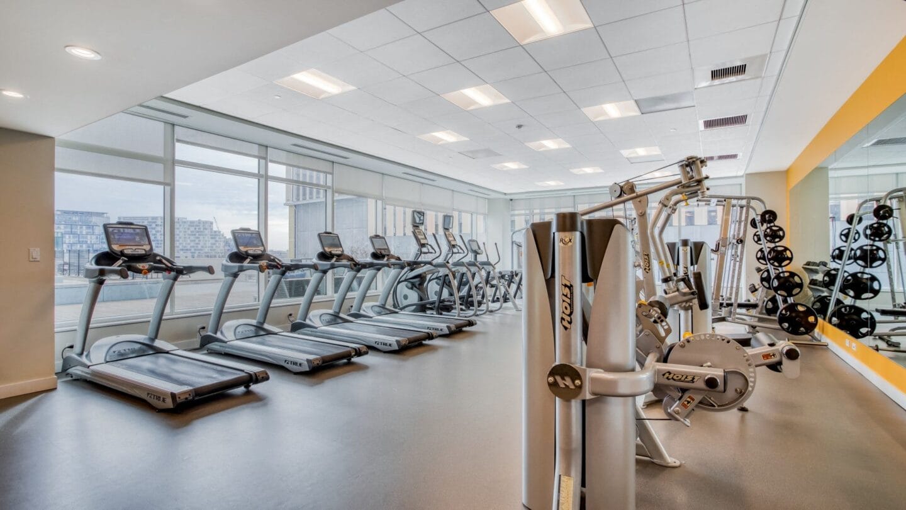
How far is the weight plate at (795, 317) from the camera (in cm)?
322.1
